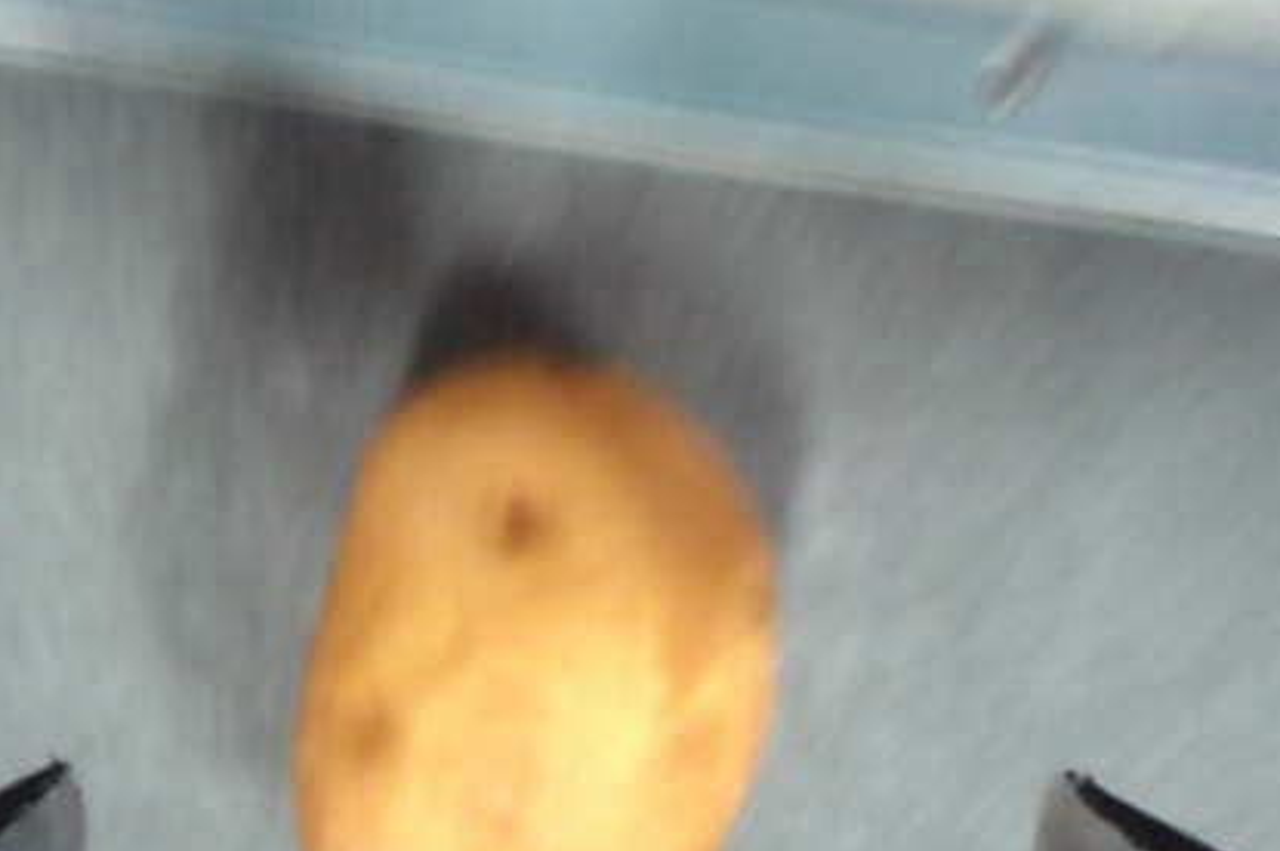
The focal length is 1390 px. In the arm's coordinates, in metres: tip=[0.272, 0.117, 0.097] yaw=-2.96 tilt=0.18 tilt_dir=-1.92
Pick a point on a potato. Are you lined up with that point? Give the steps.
Potato: pixel (535, 689)
Spot straight below the gripper: (559, 697)
Gap right in the picture ≈ -0.002 m
Gap up in the picture ≈ 0.001 m
Picture right, in the arm's axes = (cos(yaw), sin(yaw)) = (cos(-2.96), sin(-2.96)) = (-0.984, -0.181)
Picture up, in the arm's axes = (-sin(yaw), cos(yaw)) = (0.181, -0.984)
Move = gap right × picture right + gap up × picture up = -0.002 × (-0.984, -0.181) + 0.001 × (0.181, -0.984) = (0.002, -0.001) m
New position = tip + move = (0.272, 0.117) + (0.002, -0.001) = (0.274, 0.116) m
Distance to move = √(0.002² + (-0.001)²) = 0.002 m
Lined up (within 0.02 m)? 0.002 < 0.02, so yes
